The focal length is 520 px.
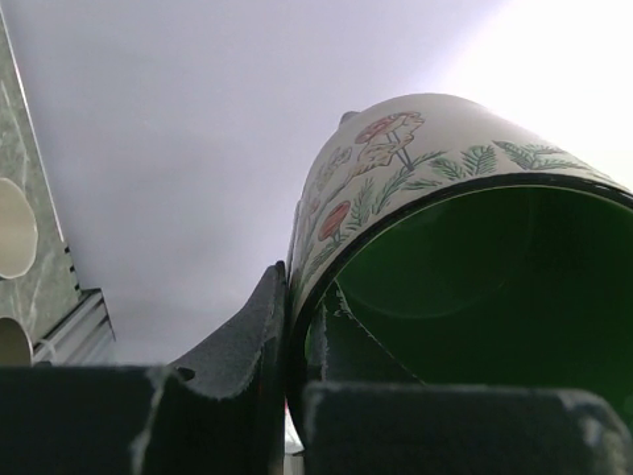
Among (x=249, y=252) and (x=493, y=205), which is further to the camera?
(x=249, y=252)

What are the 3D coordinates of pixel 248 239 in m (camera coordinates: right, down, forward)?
(-0.105, 0.002, 0.803)

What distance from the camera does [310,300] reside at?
0.11m

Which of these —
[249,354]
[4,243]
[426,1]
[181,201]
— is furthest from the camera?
[181,201]

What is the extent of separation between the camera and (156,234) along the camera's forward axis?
2.618 feet

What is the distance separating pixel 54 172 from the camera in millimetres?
766

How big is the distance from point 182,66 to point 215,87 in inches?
2.13

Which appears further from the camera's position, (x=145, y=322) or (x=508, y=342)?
(x=145, y=322)

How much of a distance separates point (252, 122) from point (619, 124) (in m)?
0.55

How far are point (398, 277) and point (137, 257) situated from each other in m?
0.69

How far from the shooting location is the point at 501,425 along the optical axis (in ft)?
0.10

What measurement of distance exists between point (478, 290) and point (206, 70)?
2.093 feet

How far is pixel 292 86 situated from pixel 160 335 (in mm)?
449

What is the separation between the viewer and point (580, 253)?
156 mm

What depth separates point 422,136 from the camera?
0.12 meters

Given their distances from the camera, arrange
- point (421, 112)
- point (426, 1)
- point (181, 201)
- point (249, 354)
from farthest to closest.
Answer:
1. point (181, 201)
2. point (426, 1)
3. point (421, 112)
4. point (249, 354)

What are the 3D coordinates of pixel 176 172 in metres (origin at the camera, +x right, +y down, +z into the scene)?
(-0.209, -0.098, 0.771)

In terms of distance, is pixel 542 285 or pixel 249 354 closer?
pixel 249 354

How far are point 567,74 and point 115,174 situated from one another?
686 millimetres

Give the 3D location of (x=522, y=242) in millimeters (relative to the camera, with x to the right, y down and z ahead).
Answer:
(73, 2, 181)

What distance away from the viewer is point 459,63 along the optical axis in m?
0.73

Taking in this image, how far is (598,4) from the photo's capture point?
0.71 metres

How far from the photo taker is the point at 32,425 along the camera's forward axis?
0.106 ft
